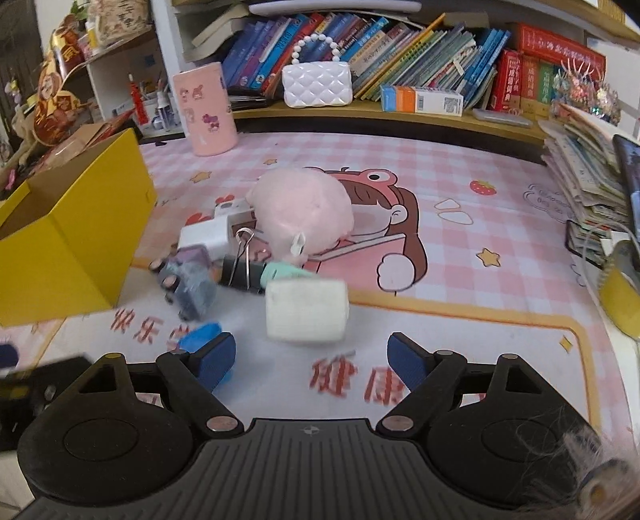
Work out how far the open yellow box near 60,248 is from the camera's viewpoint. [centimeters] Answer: Roughly 18.6 centimeters from the viewpoint.
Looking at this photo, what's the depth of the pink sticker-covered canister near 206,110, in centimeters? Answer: The pink sticker-covered canister near 206,110 sits about 42.3 centimeters away.
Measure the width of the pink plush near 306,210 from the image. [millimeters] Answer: It's about 77 millimeters across.
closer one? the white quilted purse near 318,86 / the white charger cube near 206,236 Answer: The white charger cube, it seems.
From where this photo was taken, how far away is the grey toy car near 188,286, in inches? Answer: About 8.2 inches from the camera.
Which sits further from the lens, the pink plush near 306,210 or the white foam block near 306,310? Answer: The pink plush is deeper.
